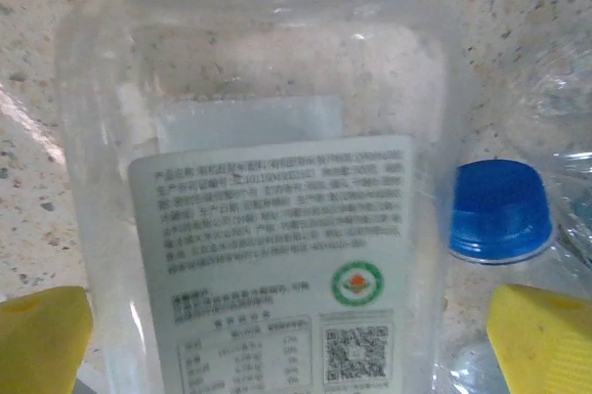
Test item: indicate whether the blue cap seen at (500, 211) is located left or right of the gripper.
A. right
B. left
A
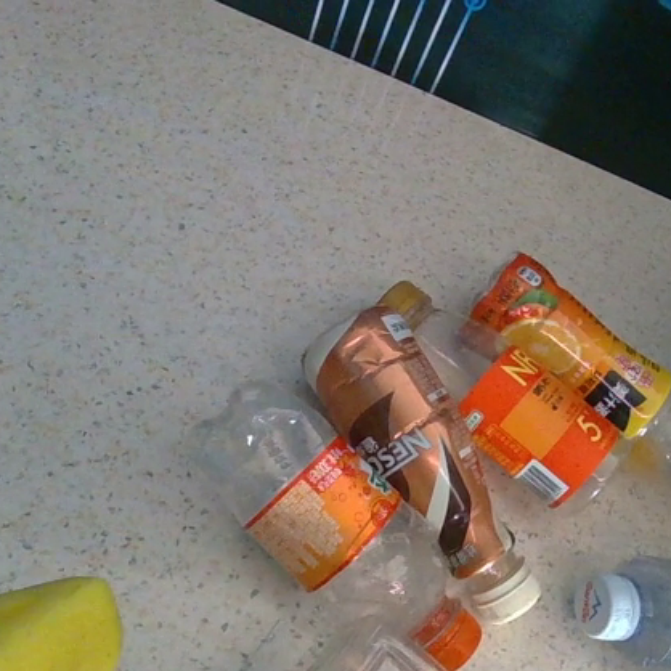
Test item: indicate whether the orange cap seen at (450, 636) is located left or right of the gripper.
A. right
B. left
A
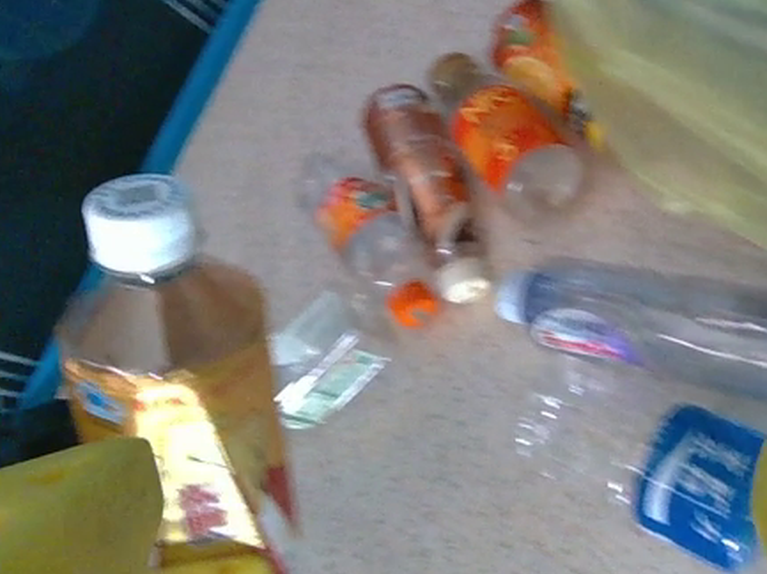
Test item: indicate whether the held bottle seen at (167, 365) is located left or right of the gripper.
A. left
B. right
A
